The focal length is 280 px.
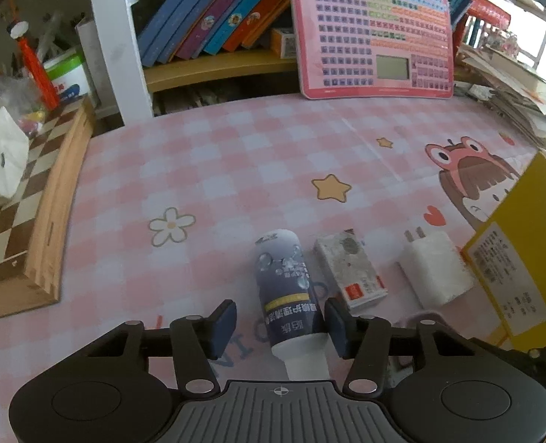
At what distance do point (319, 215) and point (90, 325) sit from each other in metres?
0.194

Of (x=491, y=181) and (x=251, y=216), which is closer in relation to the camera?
(x=251, y=216)

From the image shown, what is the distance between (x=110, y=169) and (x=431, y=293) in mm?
310

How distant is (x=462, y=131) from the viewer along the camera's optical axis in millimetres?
336

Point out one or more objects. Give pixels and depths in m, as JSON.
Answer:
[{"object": "spray bottle", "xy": [287, 290], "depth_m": 0.136}]

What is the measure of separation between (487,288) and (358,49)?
0.337m

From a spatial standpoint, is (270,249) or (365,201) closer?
(270,249)

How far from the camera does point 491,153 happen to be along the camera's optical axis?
30.9 cm

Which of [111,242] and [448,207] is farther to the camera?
[448,207]

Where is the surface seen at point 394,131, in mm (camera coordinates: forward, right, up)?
(308, 148, 112)

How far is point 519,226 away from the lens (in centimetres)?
13.7

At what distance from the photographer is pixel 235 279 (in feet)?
0.602

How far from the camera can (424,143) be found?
29.9 cm

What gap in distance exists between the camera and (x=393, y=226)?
21.5 cm

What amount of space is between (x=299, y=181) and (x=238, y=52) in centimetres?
25.9

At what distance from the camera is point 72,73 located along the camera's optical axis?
269 millimetres

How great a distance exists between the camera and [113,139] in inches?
11.35

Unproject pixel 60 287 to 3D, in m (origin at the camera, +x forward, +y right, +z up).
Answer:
(0.170, -0.171, -0.050)
